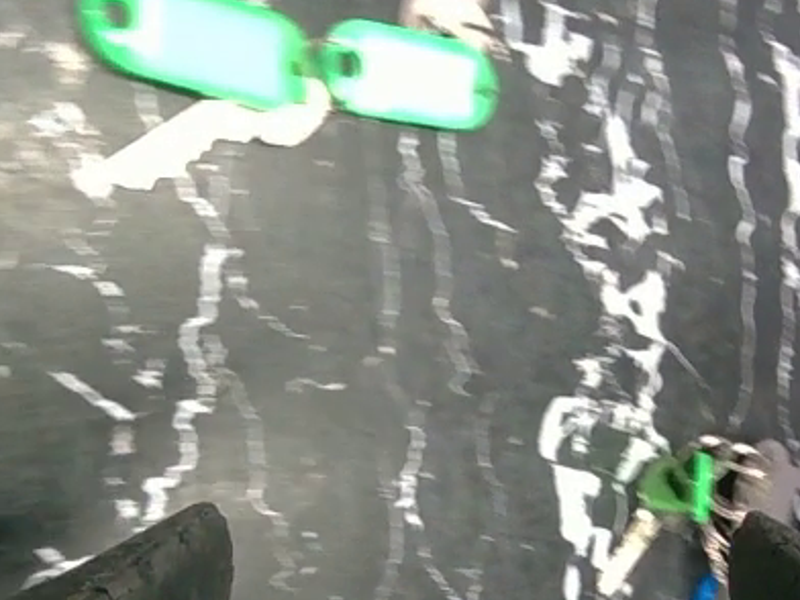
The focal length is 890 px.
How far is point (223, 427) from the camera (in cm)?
20.2
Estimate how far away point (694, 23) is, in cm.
29.2
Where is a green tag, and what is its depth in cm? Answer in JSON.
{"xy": [178, 33], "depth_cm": 18.2}
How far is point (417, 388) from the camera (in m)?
0.236
